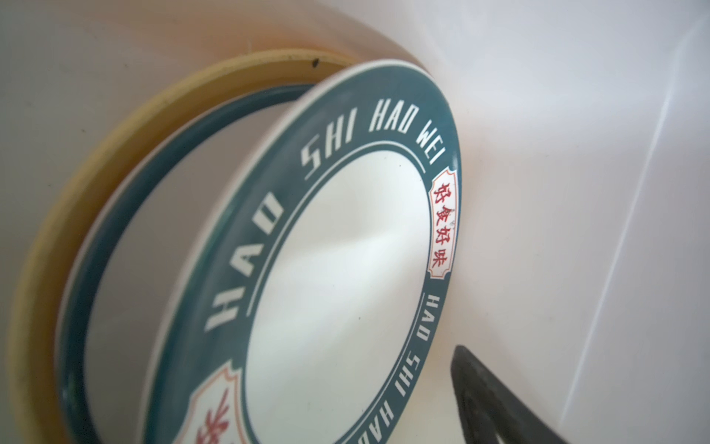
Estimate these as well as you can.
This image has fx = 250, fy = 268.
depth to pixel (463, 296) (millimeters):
181
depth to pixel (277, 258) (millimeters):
87
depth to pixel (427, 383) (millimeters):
195
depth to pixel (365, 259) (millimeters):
126
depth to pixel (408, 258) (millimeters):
154
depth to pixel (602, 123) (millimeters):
114
